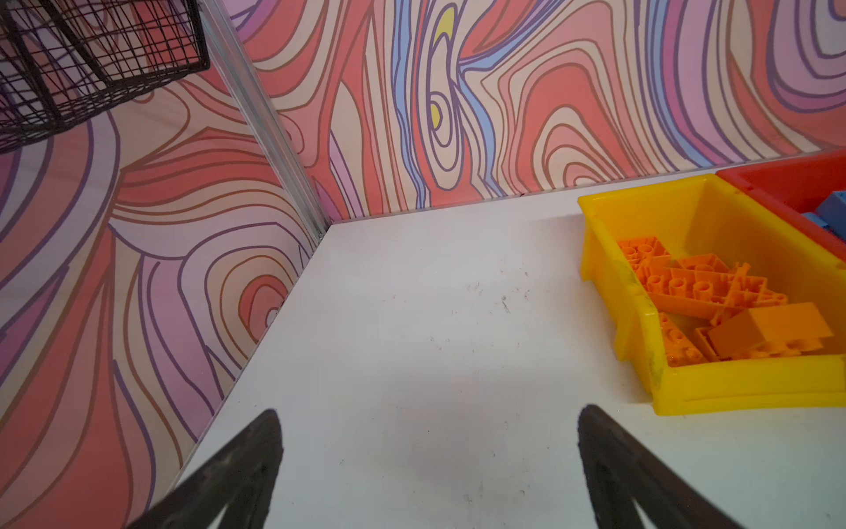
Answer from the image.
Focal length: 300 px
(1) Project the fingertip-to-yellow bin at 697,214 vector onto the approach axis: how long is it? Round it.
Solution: About 0.21 metres.
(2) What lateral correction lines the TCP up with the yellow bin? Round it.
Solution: Right: 0.26 metres.
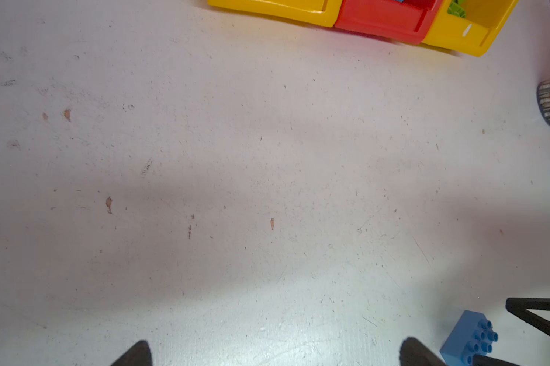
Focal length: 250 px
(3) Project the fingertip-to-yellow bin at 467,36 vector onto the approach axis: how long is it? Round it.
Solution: About 0.30 metres.
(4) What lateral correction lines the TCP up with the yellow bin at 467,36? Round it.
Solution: Right: 0.24 metres.
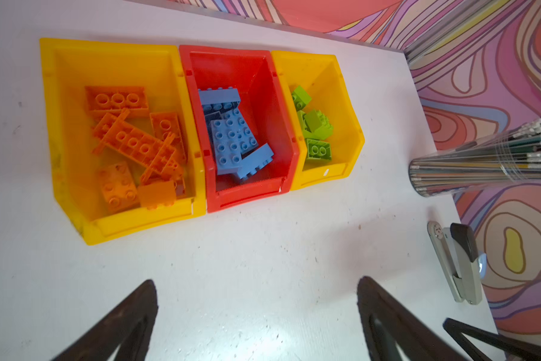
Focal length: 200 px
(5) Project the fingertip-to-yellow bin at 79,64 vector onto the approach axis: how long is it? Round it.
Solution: About 0.17 metres.
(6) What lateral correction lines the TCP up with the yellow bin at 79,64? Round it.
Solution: Left: 0.18 metres.
